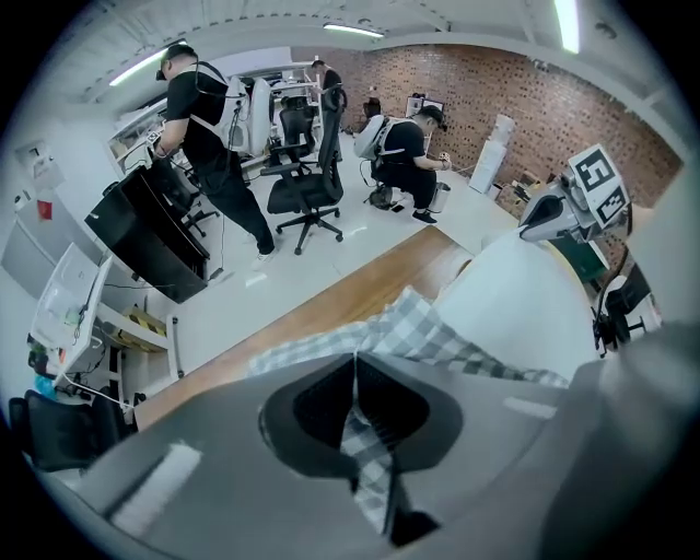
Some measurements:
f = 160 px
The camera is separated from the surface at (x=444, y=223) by 1.6m.
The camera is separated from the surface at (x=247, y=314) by 1.0m.
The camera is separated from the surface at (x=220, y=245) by 1.3m.
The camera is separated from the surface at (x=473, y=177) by 2.0m.
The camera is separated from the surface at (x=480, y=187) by 2.0m.
